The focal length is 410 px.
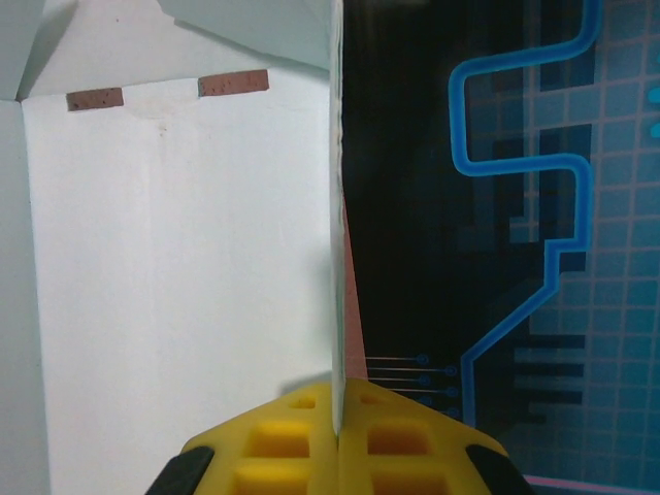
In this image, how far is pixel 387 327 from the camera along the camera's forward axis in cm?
59.0

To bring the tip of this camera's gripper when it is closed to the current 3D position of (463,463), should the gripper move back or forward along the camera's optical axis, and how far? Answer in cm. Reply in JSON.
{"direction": "back", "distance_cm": 3.3}

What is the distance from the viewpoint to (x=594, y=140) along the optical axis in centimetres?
44.5

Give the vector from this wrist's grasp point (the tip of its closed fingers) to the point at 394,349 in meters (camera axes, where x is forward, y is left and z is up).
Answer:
(0.505, -0.092, -0.110)

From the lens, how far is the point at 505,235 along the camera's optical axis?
0.504 metres

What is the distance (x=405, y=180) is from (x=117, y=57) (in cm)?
41.6

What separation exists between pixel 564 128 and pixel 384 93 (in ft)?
0.685

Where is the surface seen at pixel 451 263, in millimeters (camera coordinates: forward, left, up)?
(534, -158, -16)

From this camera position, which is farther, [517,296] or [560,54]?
[517,296]

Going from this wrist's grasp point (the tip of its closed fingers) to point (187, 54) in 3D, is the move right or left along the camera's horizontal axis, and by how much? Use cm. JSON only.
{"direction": "left", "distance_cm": 5.0}

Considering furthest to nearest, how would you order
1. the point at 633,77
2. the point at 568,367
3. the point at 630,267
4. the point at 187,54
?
the point at 568,367, the point at 630,267, the point at 633,77, the point at 187,54

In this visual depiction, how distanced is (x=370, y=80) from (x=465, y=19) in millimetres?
121

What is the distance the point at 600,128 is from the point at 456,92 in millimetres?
162

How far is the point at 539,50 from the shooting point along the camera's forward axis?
43.2 cm

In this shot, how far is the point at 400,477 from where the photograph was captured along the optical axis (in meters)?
0.061

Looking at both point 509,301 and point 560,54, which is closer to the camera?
point 560,54

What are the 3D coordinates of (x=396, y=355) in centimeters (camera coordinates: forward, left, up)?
(60.0, -9.7, -15.4)

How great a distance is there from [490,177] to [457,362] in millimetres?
264

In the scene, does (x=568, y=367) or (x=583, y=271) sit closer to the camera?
(x=583, y=271)

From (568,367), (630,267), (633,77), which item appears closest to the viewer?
(633,77)

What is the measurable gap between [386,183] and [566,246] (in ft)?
0.767

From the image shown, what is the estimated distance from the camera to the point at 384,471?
2.29 inches

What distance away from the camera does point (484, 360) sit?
1.854 ft

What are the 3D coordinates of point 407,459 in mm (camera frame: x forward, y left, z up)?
(64, -12, -33)

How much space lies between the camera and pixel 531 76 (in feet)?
1.451

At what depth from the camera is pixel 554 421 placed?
565 mm

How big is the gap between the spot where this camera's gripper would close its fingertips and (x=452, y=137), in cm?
45.1
